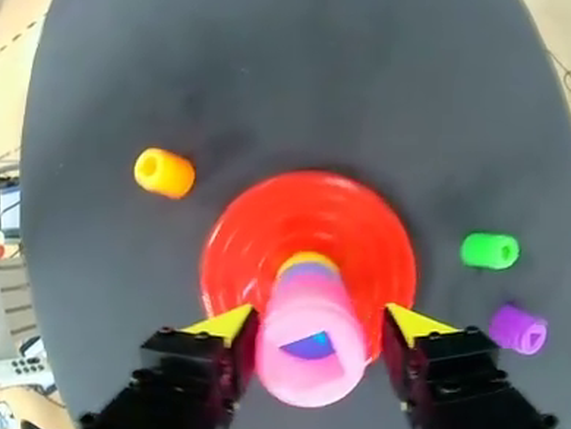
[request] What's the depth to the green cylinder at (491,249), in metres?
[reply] 0.199m
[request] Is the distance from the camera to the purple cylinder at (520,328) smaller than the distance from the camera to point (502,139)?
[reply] yes
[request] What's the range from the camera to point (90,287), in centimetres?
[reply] 26.9cm
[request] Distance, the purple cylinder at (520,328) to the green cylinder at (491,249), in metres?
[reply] 0.081m
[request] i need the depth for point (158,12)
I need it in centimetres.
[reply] 28.1cm
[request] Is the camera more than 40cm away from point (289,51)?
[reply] no
